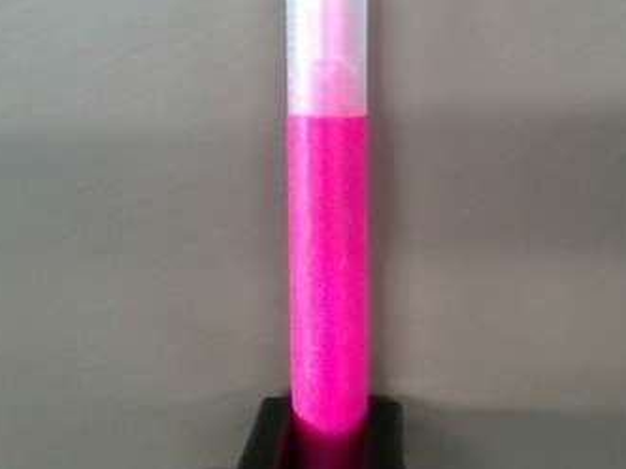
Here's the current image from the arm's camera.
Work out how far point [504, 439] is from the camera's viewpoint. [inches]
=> About 6.3 inches.
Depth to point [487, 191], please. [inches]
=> About 5.7 inches.
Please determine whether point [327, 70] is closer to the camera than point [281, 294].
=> Yes.
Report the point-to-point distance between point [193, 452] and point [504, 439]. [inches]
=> About 2.8 inches.
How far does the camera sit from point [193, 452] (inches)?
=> About 6.9 inches.
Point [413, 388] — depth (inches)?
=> About 6.3 inches.
